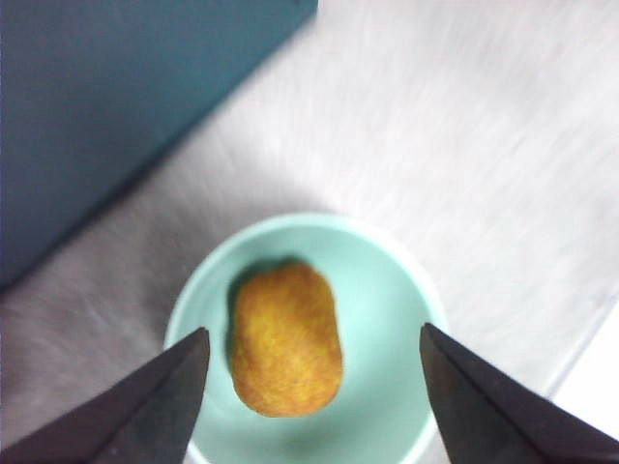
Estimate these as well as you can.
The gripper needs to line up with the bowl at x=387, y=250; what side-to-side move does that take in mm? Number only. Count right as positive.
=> 33
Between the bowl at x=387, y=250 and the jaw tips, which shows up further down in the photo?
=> the jaw tips
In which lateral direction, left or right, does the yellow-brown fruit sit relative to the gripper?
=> left
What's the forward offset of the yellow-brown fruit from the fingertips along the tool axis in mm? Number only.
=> 62
